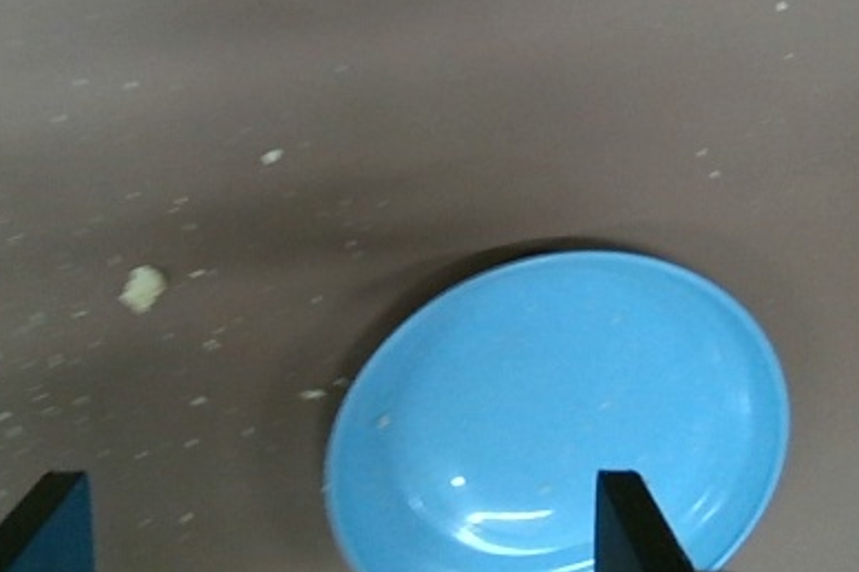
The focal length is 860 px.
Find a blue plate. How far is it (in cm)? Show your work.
Pixel: (557, 367)
Opposite edges: (350, 562), (758, 328)
Span in pixels = √((758 − 350)² + (562 − 328)²) = 470 px
Physical span ≈ 19.9 cm
Distance from the camera = focal length × physical span ÷ span in pixels = 860 × 19.9 ÷ 470 = 36.4 cm
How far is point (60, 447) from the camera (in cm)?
36.0
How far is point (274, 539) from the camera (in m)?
0.387
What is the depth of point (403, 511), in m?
0.379
